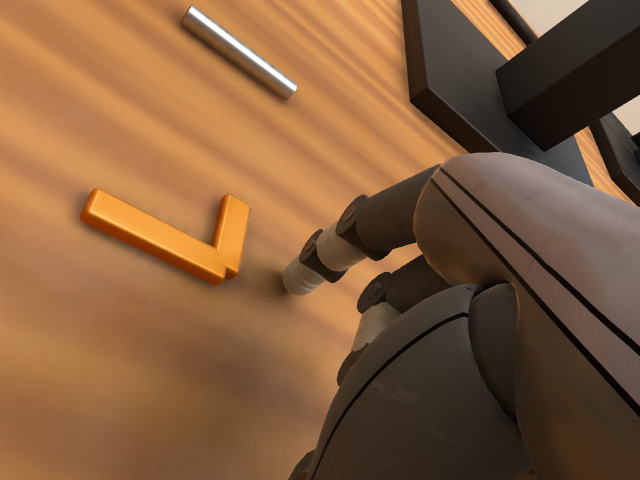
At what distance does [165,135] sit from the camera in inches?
7.89

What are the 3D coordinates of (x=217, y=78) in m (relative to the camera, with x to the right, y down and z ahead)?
(-0.046, -0.073, 0.238)

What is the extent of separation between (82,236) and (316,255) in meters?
0.074

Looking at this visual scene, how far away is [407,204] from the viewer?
138 millimetres

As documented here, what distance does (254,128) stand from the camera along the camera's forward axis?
24.0cm

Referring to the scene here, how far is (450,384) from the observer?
7.3 centimetres

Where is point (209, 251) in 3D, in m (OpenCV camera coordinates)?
(-0.038, 0.004, 0.181)

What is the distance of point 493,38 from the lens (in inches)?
25.40

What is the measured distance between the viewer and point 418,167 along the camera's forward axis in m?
0.336

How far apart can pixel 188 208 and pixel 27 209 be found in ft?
0.178

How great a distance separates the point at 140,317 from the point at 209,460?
4.6 centimetres

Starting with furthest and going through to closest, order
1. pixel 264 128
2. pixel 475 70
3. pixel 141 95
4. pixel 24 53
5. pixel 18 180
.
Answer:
pixel 475 70 → pixel 264 128 → pixel 141 95 → pixel 24 53 → pixel 18 180

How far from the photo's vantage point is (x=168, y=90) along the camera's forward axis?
21.3cm

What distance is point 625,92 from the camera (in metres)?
0.432

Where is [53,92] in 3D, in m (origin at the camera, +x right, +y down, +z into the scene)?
(-0.088, -0.049, 0.175)

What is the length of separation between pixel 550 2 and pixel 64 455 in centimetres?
251.9

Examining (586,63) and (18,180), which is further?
(586,63)

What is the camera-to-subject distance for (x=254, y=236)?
207 millimetres

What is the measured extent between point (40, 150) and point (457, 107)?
296 mm

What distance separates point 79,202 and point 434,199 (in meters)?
0.110

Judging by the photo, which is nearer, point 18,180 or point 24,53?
point 18,180

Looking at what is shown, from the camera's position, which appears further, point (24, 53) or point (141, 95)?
point (141, 95)

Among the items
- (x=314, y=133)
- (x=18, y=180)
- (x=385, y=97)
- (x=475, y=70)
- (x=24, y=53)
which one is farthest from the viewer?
(x=475, y=70)
